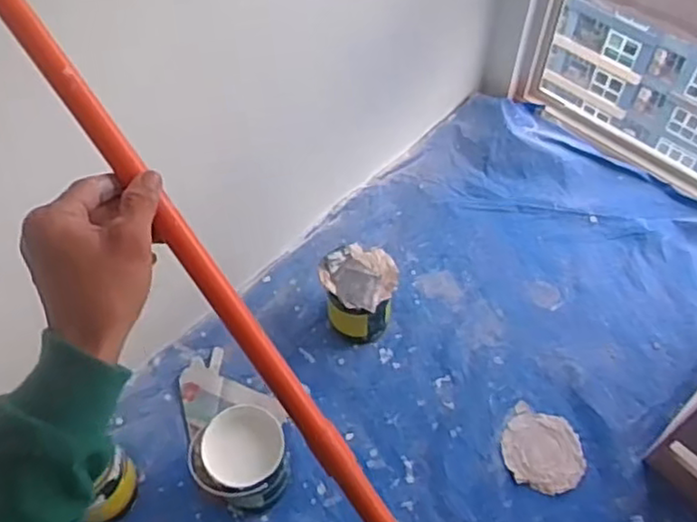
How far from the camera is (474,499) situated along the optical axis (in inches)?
61.04

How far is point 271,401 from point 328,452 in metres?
1.153

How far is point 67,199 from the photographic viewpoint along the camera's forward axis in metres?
0.412

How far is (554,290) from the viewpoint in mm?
1851

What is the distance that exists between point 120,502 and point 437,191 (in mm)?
1180

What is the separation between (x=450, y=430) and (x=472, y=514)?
19.1 centimetres

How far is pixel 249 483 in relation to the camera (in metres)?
1.351

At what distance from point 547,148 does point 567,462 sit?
94.1 cm

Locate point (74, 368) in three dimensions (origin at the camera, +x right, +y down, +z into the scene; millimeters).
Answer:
(-155, 60, 383)

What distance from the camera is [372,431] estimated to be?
1626 mm

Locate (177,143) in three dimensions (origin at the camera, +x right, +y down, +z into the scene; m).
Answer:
(-0.478, -0.331, 1.864)

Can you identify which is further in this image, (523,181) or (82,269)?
(523,181)

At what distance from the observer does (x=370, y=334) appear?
5.649 feet

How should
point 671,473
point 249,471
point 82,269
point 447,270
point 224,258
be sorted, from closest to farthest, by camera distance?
point 82,269
point 249,471
point 671,473
point 447,270
point 224,258

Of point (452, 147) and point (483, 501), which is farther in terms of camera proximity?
point (452, 147)

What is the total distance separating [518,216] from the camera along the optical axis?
6.491ft

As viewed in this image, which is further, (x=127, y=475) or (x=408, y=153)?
(x=408, y=153)

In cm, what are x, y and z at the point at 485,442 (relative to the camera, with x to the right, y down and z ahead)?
(32.1, 42.7, 161.5)

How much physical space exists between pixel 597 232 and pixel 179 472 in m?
1.280

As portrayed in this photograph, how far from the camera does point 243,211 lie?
2017mm

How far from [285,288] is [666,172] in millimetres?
1195

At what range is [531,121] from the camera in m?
2.122

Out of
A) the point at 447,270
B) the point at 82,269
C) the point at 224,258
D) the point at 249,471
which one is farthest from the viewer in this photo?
the point at 224,258
